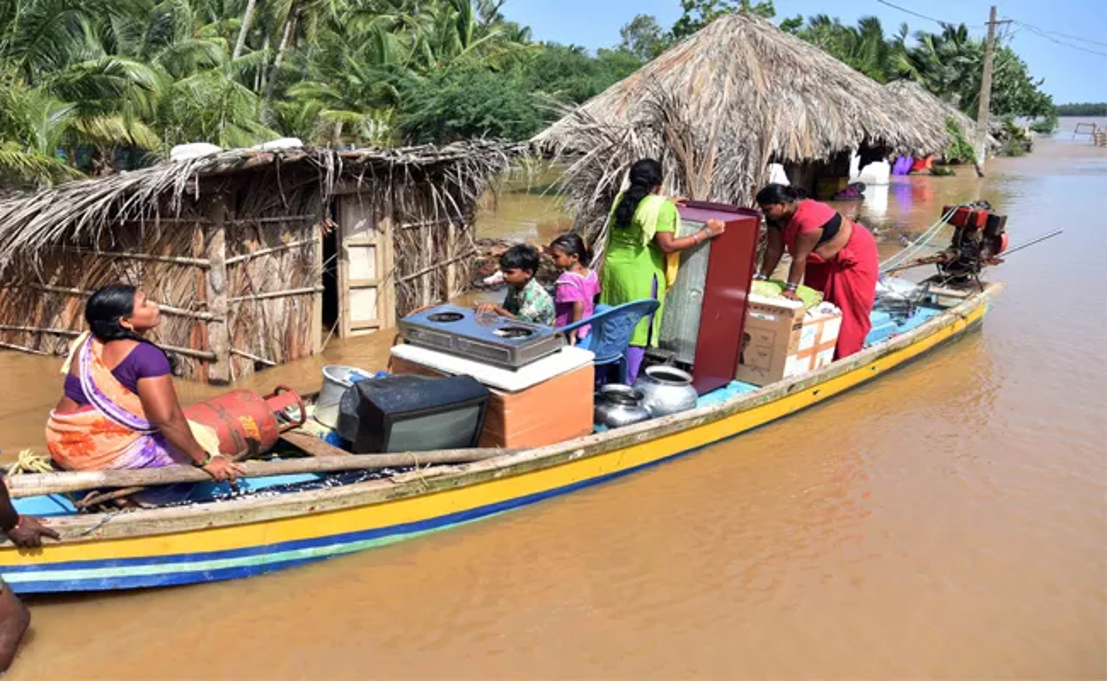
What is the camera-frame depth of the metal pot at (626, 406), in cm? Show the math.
Edges: (594, 413), (650, 413)
Physical span across the view ≈ 36.1 cm
Span in the image = 650 - 594 = 56 px
Focal length ≈ 780 px
Depth = focal length * physical span / span in the image = 780 * 36.1 / 56 = 502.8 cm
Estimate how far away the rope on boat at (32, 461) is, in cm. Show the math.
Edges: (3, 469), (53, 466)
Physical span across the view ≈ 23.2 cm
Span in the image = sqrt((53 - 3)^2 + (469 - 466)^2) = 50 px
Depth = focal length * physical span / span in the image = 780 * 23.2 / 50 = 361.9 cm
